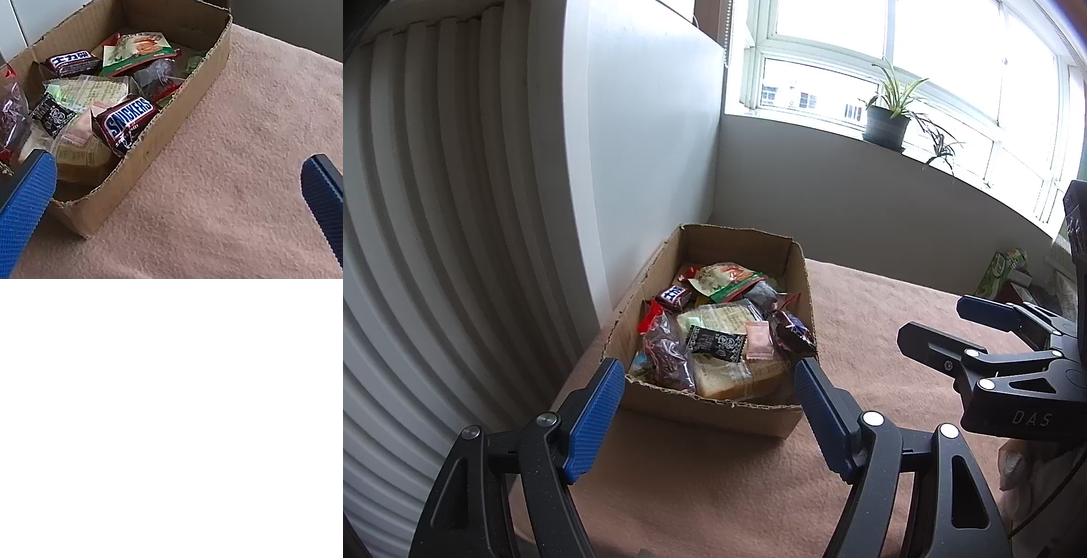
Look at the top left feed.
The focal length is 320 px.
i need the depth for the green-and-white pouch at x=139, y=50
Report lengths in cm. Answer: 32.2
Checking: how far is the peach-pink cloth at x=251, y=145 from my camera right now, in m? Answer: 0.286
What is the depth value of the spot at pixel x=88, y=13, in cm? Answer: 34.5
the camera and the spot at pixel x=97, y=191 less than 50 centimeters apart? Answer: Yes.
